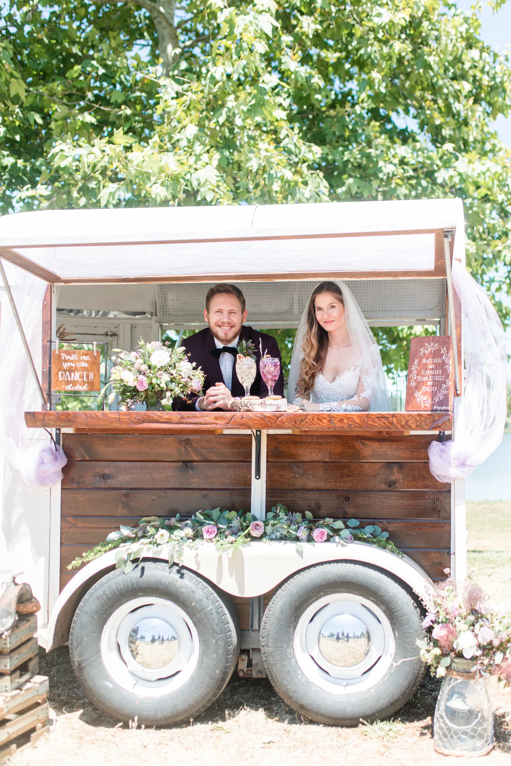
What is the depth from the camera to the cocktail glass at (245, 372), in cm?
313.5
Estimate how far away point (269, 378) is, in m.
3.176
